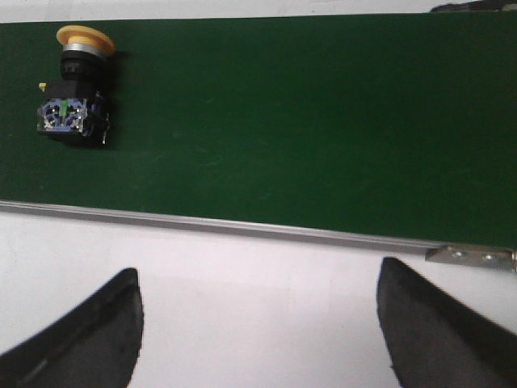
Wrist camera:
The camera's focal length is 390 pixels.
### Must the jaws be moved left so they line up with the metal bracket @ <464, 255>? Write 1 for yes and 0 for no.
0

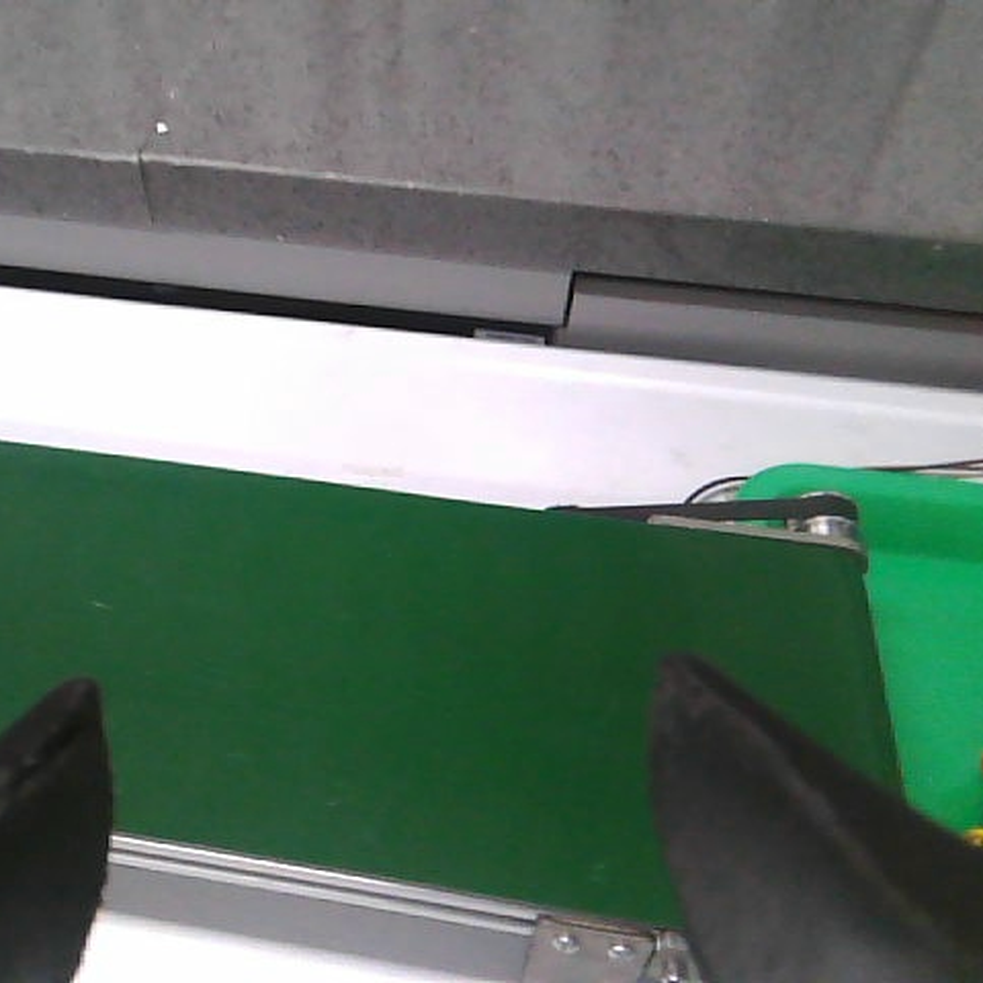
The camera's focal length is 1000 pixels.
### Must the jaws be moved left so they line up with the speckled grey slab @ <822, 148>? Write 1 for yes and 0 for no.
0

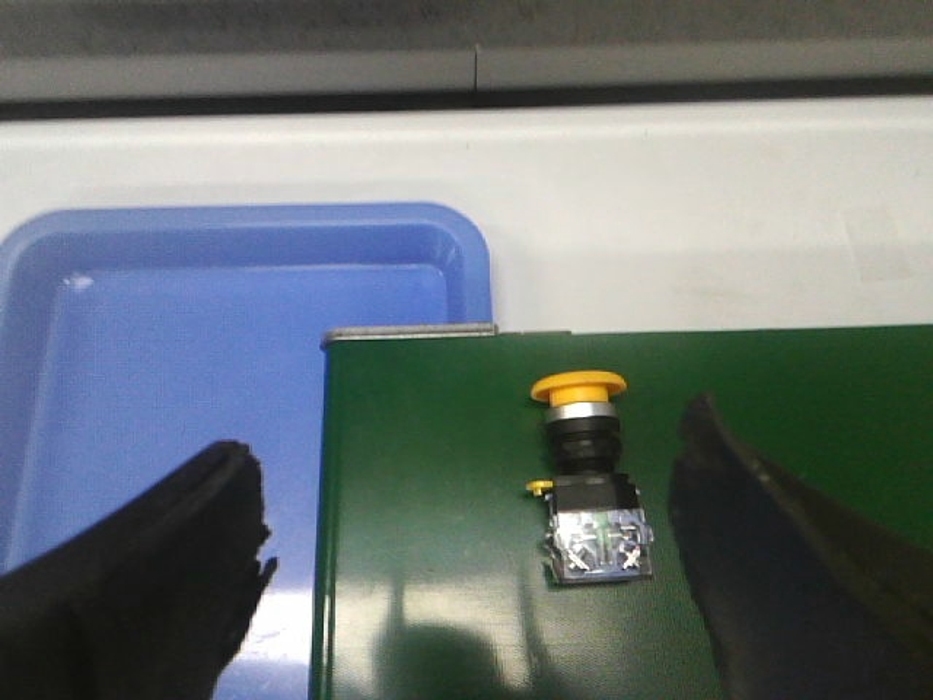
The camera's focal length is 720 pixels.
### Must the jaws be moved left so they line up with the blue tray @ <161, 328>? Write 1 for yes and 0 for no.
1

